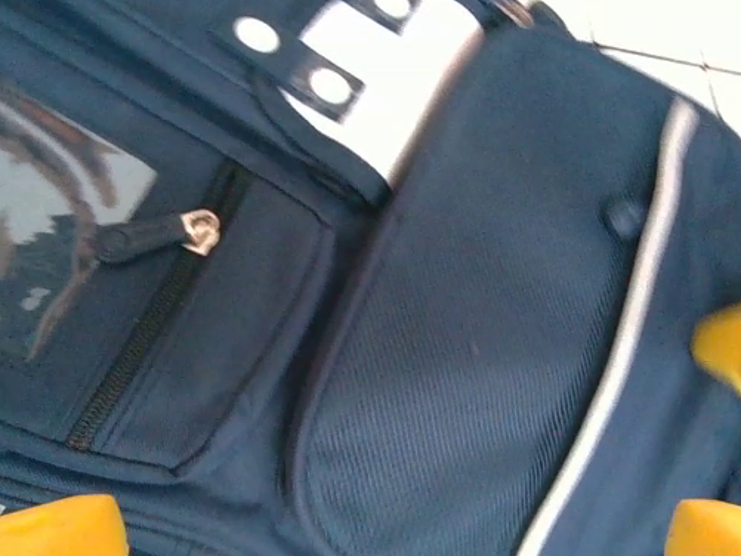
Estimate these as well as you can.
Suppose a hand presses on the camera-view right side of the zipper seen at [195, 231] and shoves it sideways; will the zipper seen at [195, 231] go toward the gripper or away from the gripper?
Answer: away from the gripper
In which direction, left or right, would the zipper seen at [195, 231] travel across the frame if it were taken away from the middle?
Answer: left
